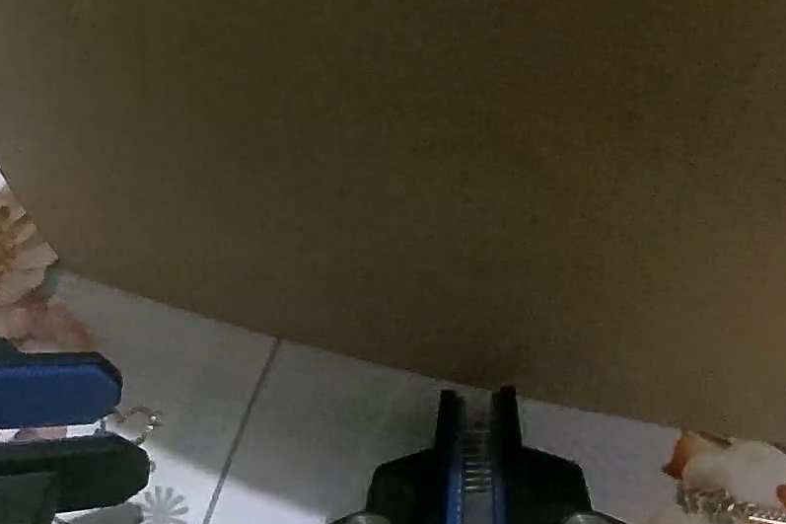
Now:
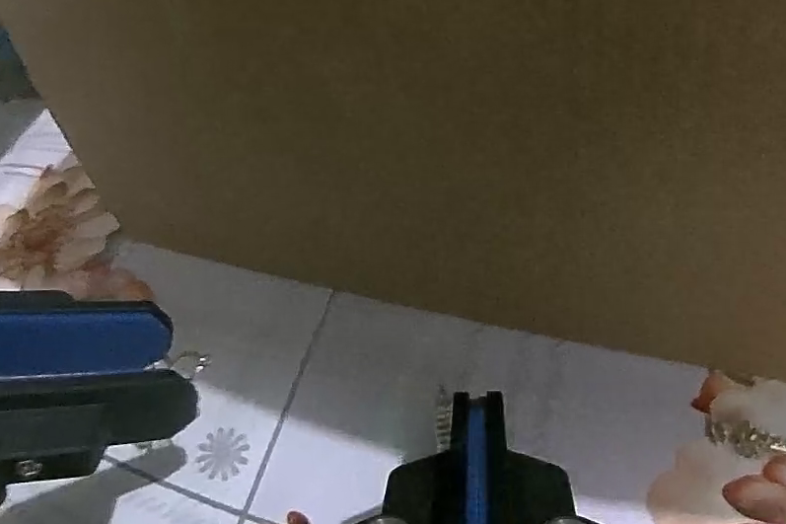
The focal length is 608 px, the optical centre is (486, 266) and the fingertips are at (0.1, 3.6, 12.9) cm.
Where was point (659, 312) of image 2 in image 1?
[635, 362]
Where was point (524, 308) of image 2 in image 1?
[486, 360]
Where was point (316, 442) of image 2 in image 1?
[257, 508]
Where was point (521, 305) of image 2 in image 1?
[483, 356]
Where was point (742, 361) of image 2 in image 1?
[718, 423]
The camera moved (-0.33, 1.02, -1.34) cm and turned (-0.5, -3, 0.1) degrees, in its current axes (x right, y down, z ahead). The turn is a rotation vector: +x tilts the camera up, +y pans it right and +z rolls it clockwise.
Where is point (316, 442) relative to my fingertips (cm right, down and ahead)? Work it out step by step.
In image 1: (257, 508)
Lens distortion: too large to triangulate
Estimated depth ≈ 13.3 cm
Right of the camera ≈ -4.0 cm
Down from the camera ≈ 4.1 cm
Offset = (right, down, depth) - fingertips = (-4.0, 4.1, 13.3) - (0.1, 3.6, 12.9) = (-4.1, 0.5, 0.4) cm
If I closed now, would that point be between the fingertips? maybe
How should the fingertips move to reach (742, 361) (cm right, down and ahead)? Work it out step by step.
In image 1: (718, 423)
Lens distortion: too large to triangulate
Estimated depth ≈ 12.9 cm
Right of the camera ≈ 5.8 cm
Down from the camera ≈ 2.2 cm
Offset = (right, down, depth) - fingertips = (5.8, 2.2, 12.9) - (0.1, 3.6, 12.9) = (5.7, -1.4, 0.0) cm
If I closed now, would that point be between the fingertips? no
